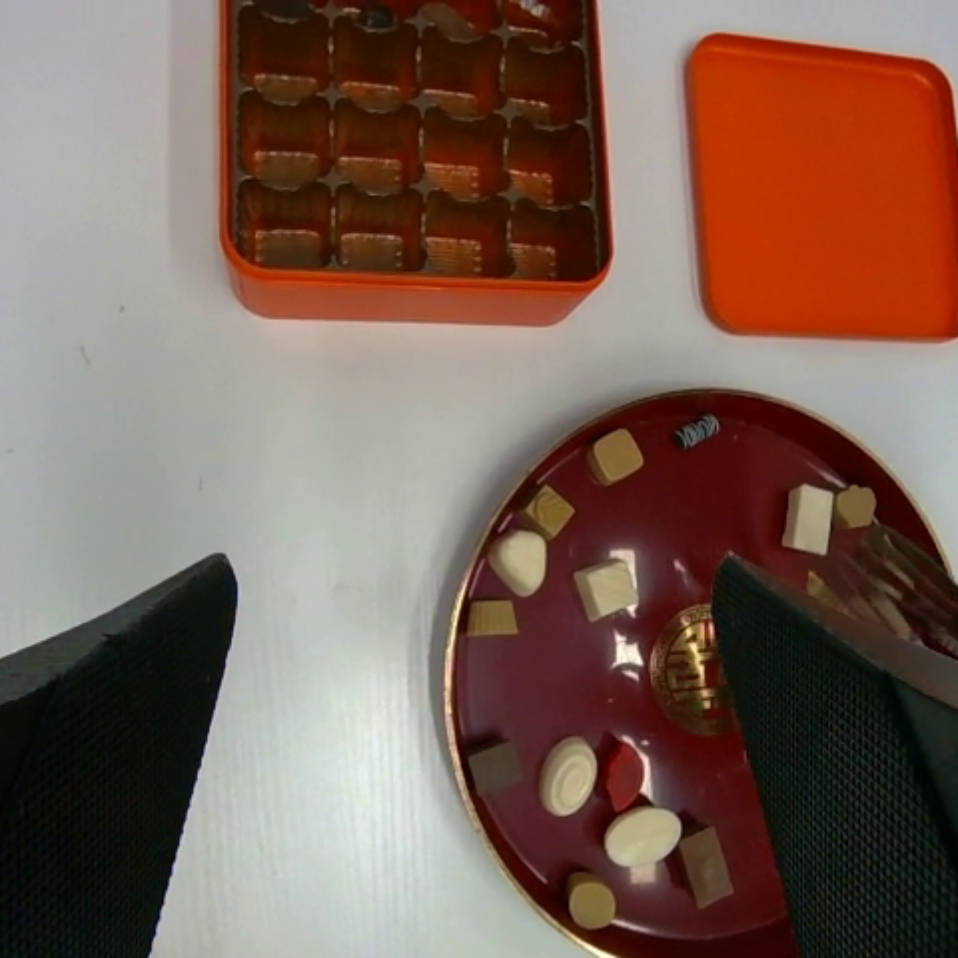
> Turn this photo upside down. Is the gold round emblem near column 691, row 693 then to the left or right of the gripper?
left
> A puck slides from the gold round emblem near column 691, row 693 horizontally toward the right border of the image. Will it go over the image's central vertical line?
no
